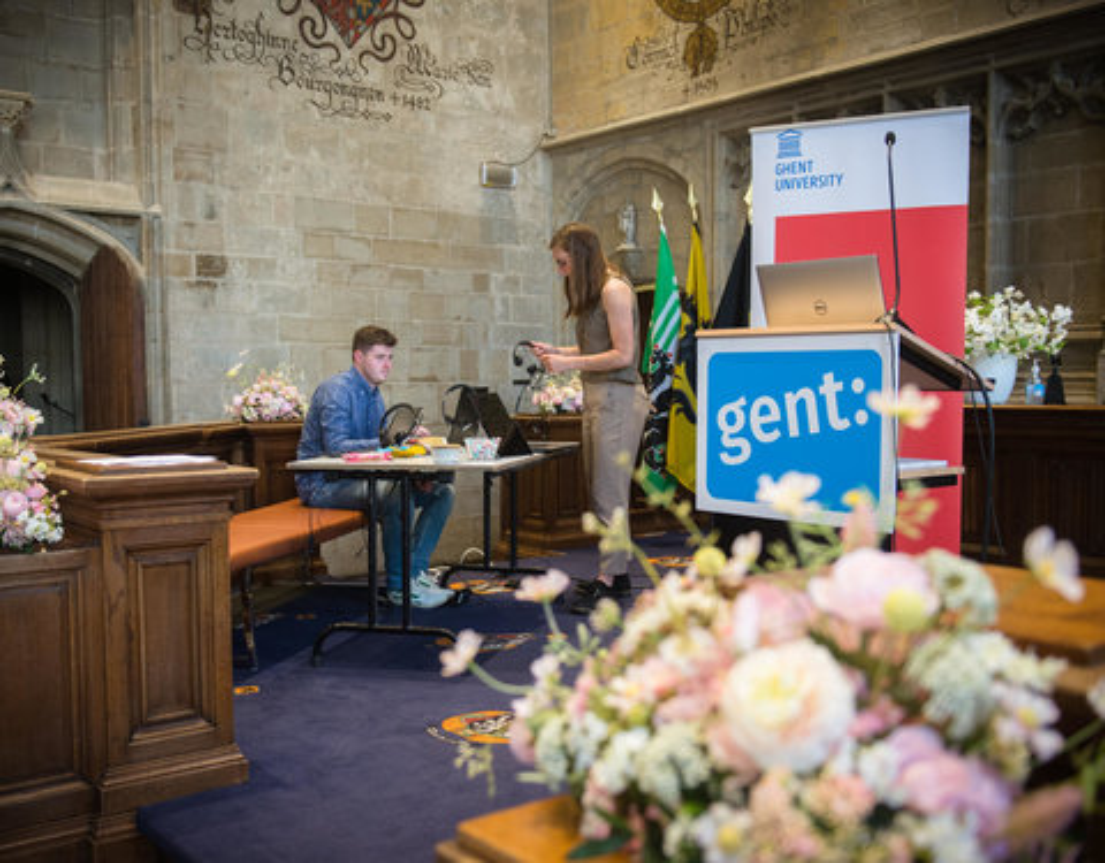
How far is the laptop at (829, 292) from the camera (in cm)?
273.6
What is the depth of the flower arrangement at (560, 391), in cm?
680.9
